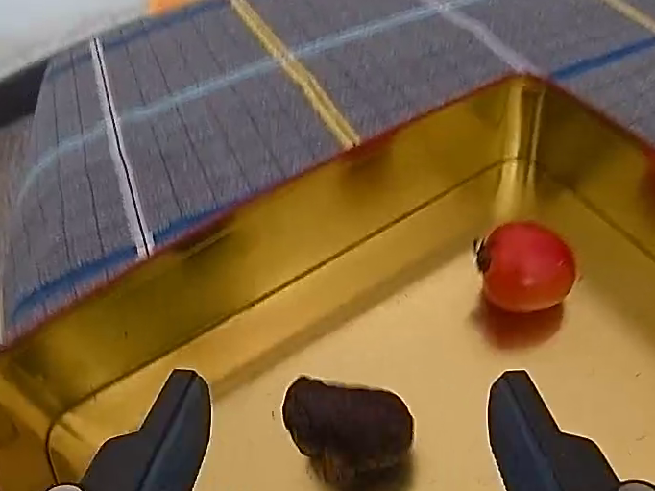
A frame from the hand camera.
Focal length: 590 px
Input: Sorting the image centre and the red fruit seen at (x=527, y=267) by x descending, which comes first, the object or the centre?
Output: the object
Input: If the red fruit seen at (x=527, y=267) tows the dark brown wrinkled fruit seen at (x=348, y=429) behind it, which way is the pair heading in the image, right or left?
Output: right
